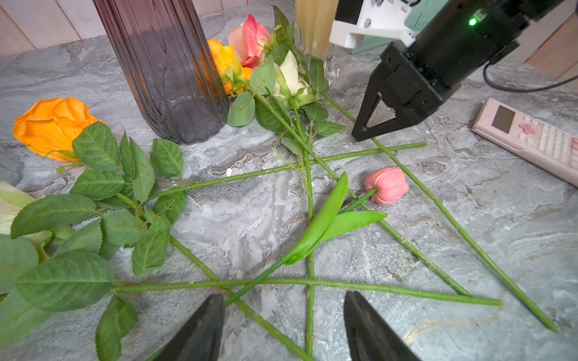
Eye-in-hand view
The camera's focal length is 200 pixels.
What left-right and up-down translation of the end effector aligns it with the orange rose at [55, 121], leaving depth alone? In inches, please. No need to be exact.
left by 9 and up by 2
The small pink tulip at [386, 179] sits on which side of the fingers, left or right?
right
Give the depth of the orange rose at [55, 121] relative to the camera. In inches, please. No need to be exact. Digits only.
8
